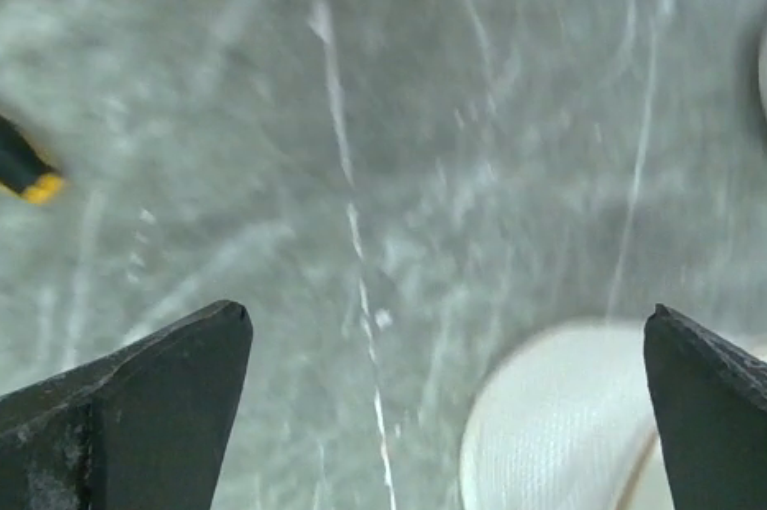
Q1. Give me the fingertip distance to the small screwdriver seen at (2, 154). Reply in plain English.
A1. About 25.2 cm straight-line.

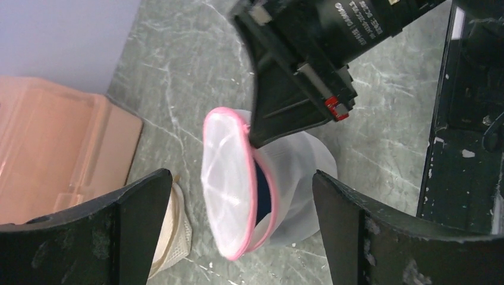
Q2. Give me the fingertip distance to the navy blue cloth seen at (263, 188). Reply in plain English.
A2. About 9.4 cm straight-line.

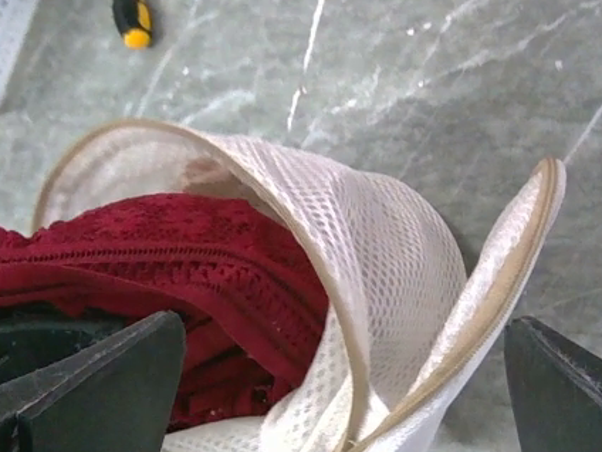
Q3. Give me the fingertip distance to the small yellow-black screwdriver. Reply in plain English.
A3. About 39.3 cm straight-line.

